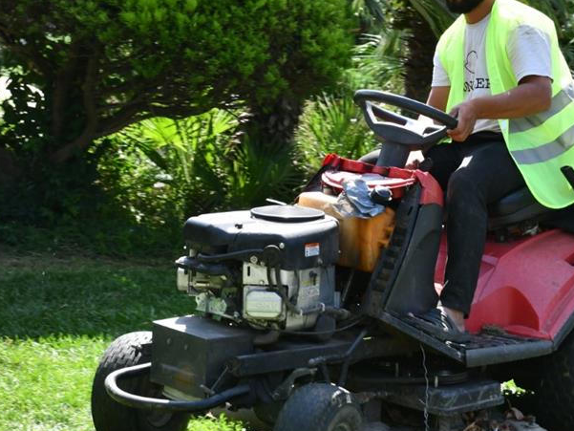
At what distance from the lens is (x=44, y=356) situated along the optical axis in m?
7.02

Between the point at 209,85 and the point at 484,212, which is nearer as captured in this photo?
the point at 484,212

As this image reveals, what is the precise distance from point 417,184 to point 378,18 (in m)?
5.00

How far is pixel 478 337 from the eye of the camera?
17.2 ft

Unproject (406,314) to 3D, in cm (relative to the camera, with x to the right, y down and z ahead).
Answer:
(43, 36, 511)

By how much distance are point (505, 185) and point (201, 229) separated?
3.97 ft

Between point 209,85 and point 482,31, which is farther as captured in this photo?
point 209,85

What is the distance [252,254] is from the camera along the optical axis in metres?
4.85

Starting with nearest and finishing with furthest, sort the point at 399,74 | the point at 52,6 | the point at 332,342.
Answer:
the point at 332,342 < the point at 52,6 < the point at 399,74

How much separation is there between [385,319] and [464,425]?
579mm

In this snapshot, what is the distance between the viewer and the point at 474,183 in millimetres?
5232

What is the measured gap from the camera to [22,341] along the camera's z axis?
7.30m

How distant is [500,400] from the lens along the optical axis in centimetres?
536

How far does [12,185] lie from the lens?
9.75m

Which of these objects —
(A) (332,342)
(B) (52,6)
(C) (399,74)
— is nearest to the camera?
(A) (332,342)

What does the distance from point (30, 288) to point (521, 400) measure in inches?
141

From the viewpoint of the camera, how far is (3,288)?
831 cm

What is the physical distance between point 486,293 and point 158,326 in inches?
50.0

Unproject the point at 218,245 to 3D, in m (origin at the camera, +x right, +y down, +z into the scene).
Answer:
(-0.24, 0.10, 4.93)

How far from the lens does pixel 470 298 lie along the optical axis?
17.1 ft

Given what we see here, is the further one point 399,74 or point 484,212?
point 399,74

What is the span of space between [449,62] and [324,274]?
116 cm

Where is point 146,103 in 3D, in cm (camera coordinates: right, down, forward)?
(-95, -76, 962)
